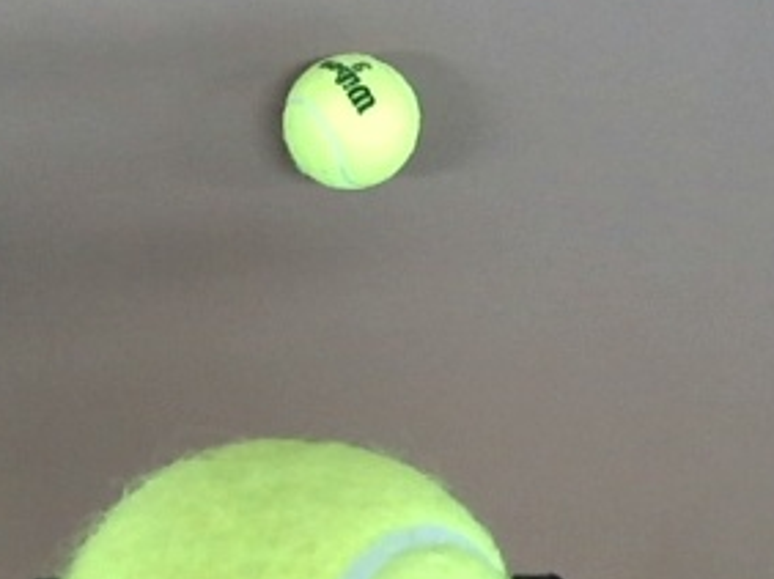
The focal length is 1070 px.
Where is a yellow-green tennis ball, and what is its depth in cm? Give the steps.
Pixel: (349, 124)
Endpoints: (284, 122), (418, 122)
Size in pixels = 418 - 284 = 134 px
Physical size ~ 6.7 cm
Depth = focal length * physical size / size in pixels = 1070 * 6.7 / 134 = 53.5 cm
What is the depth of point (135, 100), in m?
0.57
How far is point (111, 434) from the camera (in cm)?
62.6
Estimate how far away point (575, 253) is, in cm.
59.2
